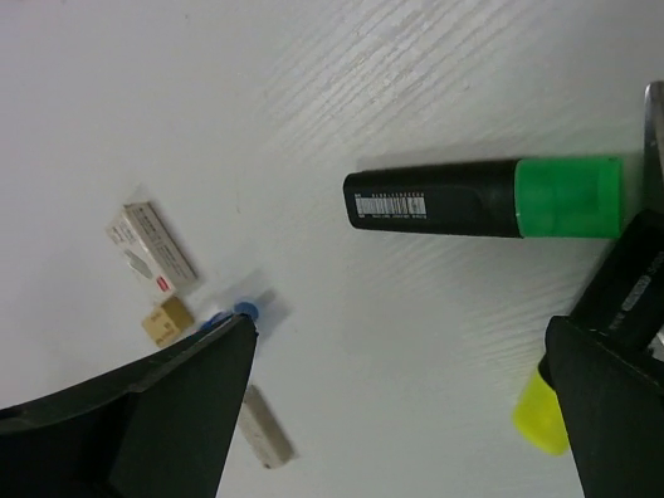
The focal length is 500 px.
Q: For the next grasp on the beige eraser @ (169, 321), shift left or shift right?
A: left
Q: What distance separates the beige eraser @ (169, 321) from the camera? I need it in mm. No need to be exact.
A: 298
